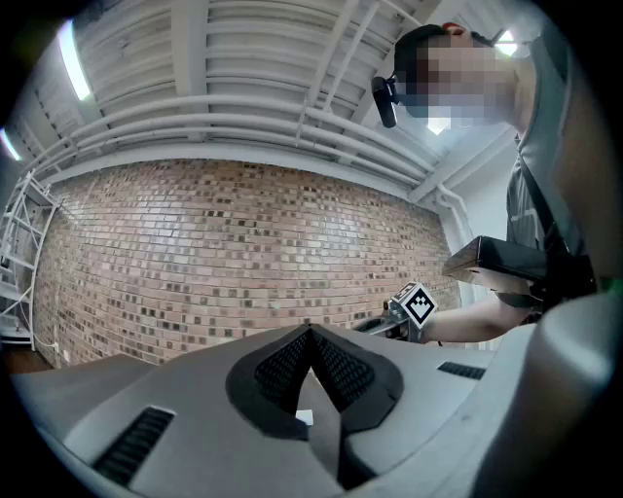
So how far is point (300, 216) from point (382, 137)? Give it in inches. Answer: 44.6 in
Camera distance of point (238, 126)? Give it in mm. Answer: Estimated at 1120 mm.
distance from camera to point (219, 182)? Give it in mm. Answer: I'd say 1023 mm.
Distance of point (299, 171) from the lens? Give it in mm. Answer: About 1301 mm.
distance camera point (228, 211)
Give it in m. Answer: I'd say 0.970 m.
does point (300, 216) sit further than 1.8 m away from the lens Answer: No.
